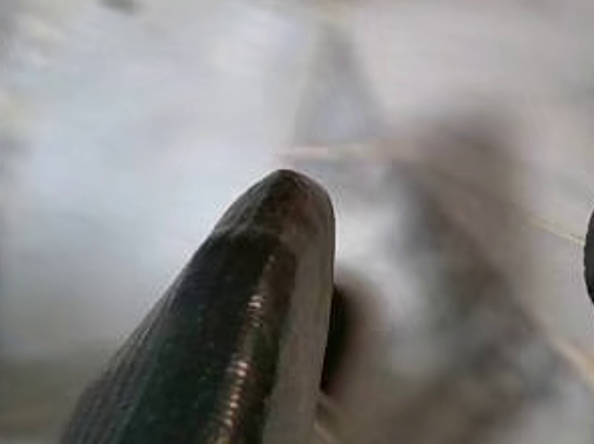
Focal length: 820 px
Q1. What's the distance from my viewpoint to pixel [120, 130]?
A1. around 677 mm

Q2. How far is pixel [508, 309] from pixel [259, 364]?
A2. around 611 mm

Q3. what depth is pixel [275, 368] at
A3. around 66 mm

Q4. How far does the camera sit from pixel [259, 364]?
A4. around 65 mm

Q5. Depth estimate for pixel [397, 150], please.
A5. around 662 mm

